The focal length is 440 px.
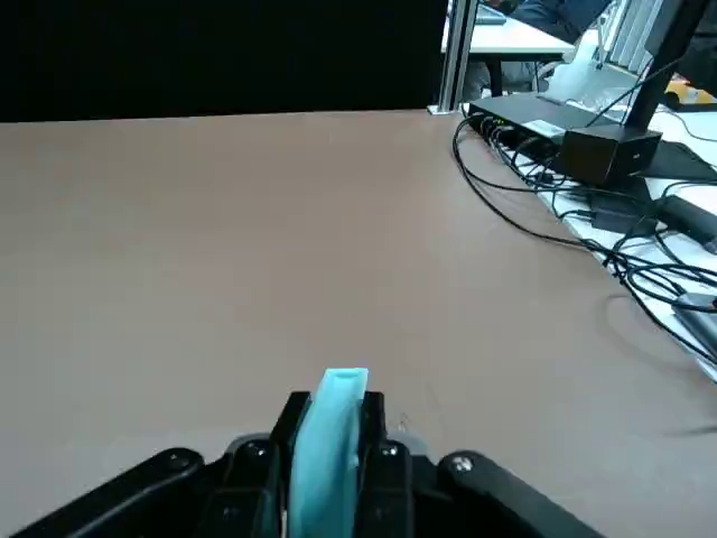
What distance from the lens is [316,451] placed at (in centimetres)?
12.5

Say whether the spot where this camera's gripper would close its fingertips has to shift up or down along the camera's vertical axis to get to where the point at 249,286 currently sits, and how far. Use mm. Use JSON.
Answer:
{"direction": "up", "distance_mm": 37}

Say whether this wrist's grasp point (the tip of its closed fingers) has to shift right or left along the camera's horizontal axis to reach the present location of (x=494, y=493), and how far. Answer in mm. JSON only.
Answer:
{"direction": "right", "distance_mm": 37}

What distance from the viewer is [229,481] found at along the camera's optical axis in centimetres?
9.4

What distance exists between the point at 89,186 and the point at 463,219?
596 millimetres

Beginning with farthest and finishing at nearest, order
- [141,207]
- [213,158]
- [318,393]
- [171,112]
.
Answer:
1. [171,112]
2. [213,158]
3. [141,207]
4. [318,393]

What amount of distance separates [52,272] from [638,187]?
2.969 ft

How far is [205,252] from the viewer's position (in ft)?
1.879

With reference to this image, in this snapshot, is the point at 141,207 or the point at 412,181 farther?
the point at 412,181

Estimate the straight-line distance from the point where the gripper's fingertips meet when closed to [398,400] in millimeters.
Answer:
266

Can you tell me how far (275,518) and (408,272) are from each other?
18.30 inches

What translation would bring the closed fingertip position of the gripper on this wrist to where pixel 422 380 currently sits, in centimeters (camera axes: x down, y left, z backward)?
(5.3, -7.0, -27.2)

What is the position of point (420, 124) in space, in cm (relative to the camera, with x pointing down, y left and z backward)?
(-33.0, -13.2, -95.3)

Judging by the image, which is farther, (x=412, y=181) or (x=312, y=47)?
(x=312, y=47)

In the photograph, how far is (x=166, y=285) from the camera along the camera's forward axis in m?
0.521

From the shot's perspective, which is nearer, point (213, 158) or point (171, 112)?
point (213, 158)

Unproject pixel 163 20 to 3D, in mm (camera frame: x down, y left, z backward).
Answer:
(-485, 376, -820)

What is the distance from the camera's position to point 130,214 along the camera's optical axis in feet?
2.088

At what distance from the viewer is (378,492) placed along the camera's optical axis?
86 mm

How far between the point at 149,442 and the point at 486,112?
2.862 ft

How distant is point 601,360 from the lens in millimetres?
459

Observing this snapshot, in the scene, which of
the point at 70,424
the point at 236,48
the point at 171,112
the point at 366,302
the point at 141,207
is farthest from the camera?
the point at 171,112

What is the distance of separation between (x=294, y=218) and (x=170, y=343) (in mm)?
269

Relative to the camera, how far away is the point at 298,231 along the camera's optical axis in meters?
0.618

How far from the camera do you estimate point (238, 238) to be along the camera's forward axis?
1.969ft

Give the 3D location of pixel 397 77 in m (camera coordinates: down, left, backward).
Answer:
(-0.443, -0.083, -0.972)

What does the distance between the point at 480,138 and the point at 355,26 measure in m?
0.344
